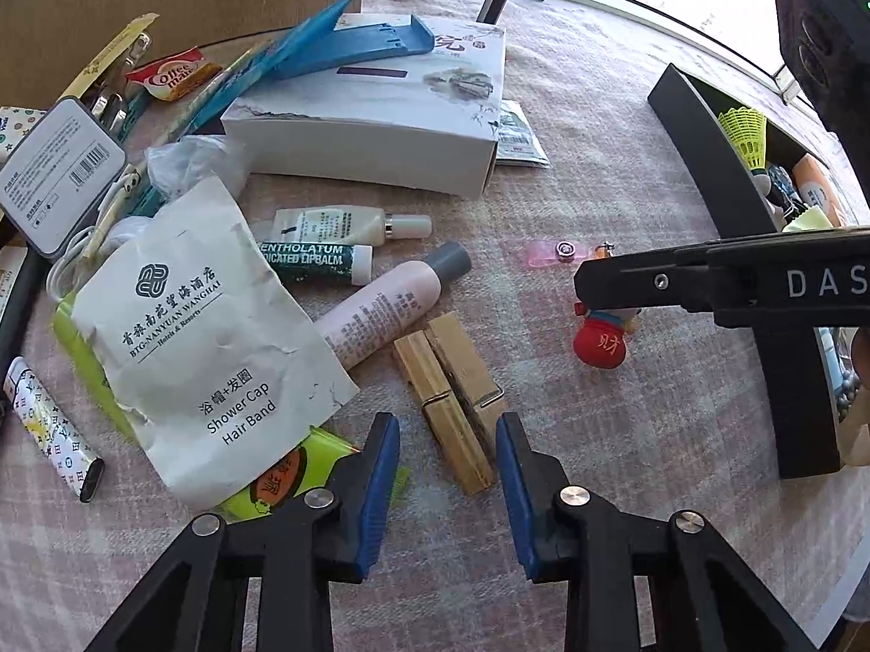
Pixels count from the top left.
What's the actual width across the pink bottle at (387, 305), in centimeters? 2 centimeters
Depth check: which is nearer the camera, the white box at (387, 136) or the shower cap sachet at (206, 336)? the shower cap sachet
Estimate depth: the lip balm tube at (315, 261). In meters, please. 0.13 meters
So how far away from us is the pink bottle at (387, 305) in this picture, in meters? 0.13 meters
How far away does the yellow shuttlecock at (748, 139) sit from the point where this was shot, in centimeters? 24 centimeters
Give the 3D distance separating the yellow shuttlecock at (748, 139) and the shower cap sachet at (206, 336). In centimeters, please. 40 centimeters
